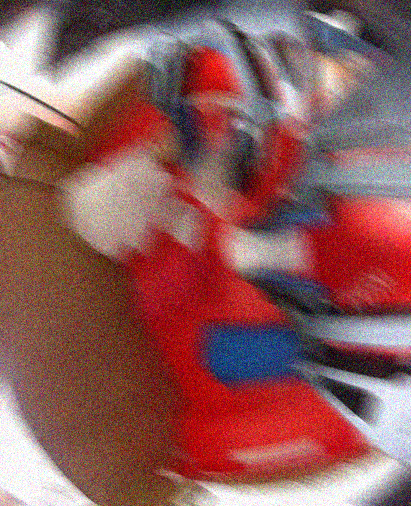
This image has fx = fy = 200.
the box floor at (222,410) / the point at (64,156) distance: 312 mm
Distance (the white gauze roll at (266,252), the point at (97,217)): 115 mm
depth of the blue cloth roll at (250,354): 113 mm
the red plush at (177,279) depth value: 127 mm
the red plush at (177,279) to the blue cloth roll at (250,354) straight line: 69 mm
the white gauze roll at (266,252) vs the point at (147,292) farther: The point at (147,292)
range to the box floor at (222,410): 118 mm
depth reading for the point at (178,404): 140 mm
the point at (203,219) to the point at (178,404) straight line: 165 mm
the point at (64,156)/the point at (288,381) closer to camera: The point at (288,381)
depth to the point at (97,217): 124 mm
